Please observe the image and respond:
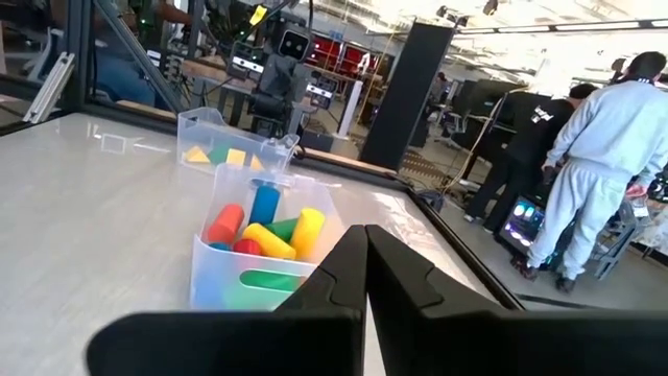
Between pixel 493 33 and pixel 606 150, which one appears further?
pixel 493 33

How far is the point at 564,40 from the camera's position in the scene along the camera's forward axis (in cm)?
400.4

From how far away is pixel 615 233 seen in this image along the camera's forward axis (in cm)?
297.7

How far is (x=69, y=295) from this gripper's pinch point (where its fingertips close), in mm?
281

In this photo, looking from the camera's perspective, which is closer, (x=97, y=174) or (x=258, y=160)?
(x=97, y=174)

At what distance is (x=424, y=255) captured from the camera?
53.9 centimetres

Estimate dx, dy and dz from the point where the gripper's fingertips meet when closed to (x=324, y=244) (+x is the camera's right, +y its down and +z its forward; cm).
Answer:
(-1.9, 4.8, 29.9)

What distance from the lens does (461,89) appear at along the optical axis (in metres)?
3.816

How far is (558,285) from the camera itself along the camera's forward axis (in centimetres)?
265.4

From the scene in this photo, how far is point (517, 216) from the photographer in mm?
2971

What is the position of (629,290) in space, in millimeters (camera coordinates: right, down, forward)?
(2678, 910, 3014)

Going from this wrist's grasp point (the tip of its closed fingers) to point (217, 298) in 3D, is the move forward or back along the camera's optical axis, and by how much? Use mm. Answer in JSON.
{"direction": "forward", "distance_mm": 169}

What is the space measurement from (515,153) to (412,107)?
3.286ft

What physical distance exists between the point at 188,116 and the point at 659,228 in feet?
16.180

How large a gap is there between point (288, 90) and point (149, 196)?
0.256 metres

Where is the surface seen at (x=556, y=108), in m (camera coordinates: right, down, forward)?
(1.899, -0.683, 2.832)

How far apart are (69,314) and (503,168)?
3.527 meters

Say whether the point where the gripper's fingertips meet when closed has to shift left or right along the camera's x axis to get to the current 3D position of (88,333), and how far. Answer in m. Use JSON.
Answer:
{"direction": "left", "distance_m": 0.188}

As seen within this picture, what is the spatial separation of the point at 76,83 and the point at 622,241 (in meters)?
3.880

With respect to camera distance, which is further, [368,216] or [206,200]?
[368,216]

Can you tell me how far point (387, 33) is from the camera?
405.0 centimetres

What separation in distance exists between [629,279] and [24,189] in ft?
14.591

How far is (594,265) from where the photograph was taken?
3.084 meters

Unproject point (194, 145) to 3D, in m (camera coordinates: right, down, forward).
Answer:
(-0.241, -0.077, 0.597)

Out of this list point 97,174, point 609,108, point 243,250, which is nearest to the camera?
point 243,250

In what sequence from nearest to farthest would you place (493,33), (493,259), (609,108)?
(609,108) < (493,259) < (493,33)

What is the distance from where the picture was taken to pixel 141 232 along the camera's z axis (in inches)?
14.54
